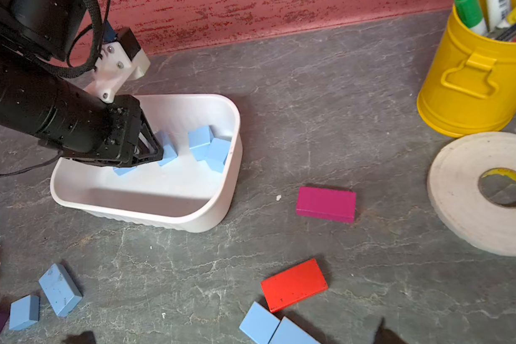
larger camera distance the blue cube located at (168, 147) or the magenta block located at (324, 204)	The blue cube.
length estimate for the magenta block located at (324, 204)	61 millimeters.
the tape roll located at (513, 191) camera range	275 millimeters.
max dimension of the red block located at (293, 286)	60 millimeters.
